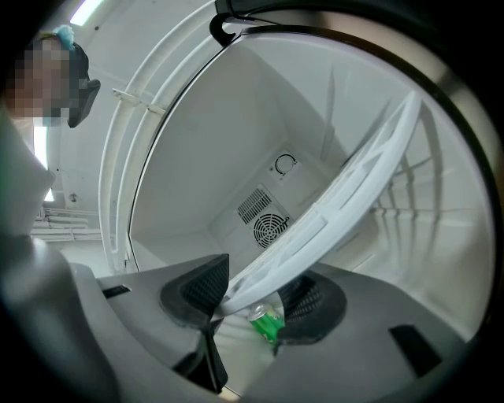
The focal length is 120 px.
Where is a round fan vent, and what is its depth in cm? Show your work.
Location: (268, 226)
Edge pixels: (256, 239), (279, 216)
Span in pixels = √((279 - 256)² + (239 - 216)²) = 33 px
True span ≈ 7.3 cm
Depth = focal length · true span / span in pixels = 120 · 7.3 / 33 = 26.5 cm
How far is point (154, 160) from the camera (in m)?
0.121
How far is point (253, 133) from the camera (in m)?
0.182
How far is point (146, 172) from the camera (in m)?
0.124
